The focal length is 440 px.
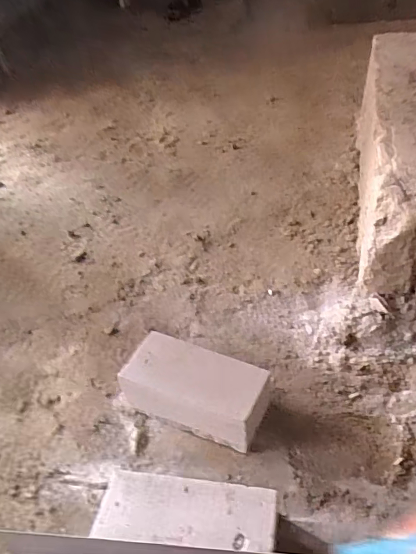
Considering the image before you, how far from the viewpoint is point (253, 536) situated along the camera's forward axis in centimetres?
44.3

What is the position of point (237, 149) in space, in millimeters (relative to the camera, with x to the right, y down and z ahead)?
(80, -344, 1202)

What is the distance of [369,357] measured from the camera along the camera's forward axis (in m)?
0.653

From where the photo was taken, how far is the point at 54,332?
80.7cm

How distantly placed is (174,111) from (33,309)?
855mm

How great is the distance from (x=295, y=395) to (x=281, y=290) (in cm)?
21.7

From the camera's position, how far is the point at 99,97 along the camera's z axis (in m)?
1.547

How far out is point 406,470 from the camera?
1.737 ft

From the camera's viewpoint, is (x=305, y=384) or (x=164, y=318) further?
(x=164, y=318)

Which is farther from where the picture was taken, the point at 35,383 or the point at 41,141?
the point at 41,141

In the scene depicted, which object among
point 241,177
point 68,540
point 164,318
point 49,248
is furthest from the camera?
point 241,177

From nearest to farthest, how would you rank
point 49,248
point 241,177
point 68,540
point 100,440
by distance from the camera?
point 68,540
point 100,440
point 49,248
point 241,177

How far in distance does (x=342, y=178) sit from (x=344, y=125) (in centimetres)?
29.5

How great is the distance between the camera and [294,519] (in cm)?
51.0

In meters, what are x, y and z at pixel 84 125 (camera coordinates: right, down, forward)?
(-0.381, -0.468, 1.416)

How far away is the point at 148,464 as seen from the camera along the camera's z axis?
0.593 metres

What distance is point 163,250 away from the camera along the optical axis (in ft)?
3.001

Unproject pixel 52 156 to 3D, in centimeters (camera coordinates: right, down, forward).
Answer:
(-43.5, -33.6, 128.3)

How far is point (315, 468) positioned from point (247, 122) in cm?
104.7

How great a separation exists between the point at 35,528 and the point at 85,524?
65 mm

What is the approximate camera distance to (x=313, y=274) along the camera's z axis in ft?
2.627

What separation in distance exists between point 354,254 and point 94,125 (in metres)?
0.961
